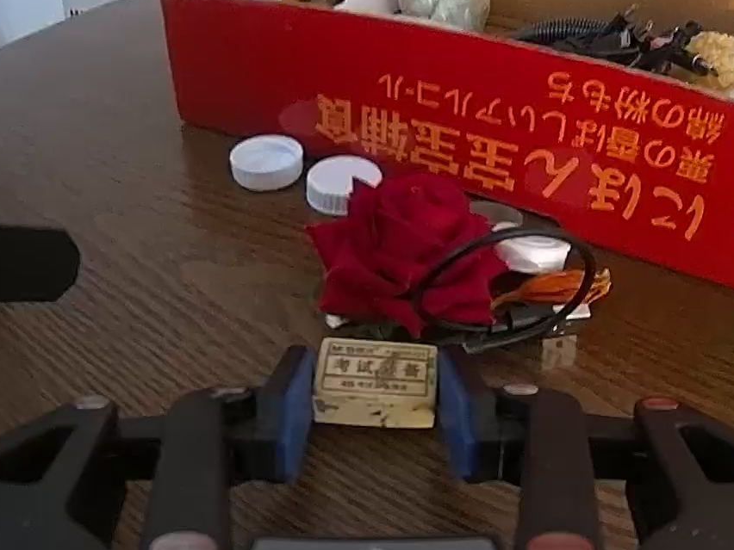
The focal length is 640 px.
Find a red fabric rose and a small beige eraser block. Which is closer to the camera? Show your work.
Red fabric rose: at (404, 253), depth ≈ 17.8 cm
Small beige eraser block: at (376, 384), depth ≈ 14.7 cm
Compare the depths: 14.7 < 17.8
Closer to the camera: small beige eraser block
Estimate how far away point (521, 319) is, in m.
0.19
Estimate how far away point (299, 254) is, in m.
0.23
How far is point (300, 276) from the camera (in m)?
0.21
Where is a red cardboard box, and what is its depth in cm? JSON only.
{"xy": [546, 150], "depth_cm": 21.5}
